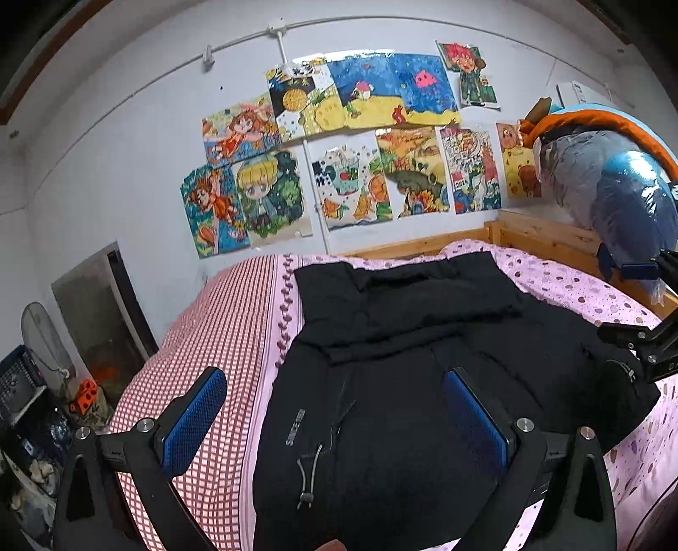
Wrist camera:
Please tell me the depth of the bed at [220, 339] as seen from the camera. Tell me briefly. About 40.1 cm.
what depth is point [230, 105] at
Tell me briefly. 78.4 cm, roughly.
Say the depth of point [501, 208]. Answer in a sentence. It's 93.5 cm away.
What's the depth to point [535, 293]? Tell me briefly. About 44.8 cm from the camera.
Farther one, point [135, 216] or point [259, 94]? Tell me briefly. Probably point [135, 216].
